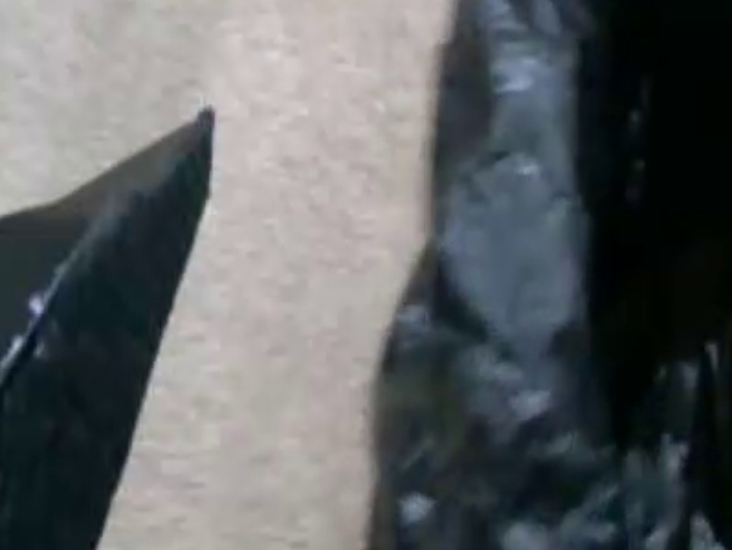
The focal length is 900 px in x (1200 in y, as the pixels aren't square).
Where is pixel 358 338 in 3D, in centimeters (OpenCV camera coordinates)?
(-0.1, 1.9, 37.0)

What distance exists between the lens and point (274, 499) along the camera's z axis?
351 millimetres

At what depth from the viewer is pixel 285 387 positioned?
36.2cm

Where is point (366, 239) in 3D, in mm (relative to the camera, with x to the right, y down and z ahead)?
(2, -12, 381)

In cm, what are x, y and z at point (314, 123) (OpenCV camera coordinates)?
(-2.1, -5.0, 39.2)

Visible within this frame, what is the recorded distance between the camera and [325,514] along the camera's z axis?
0.35 meters

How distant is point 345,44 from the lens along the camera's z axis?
404mm

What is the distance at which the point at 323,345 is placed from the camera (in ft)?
1.21

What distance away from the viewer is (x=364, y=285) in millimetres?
375

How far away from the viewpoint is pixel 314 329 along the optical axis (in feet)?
1.21

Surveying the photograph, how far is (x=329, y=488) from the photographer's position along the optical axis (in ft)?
1.16

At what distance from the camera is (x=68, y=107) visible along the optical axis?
383mm
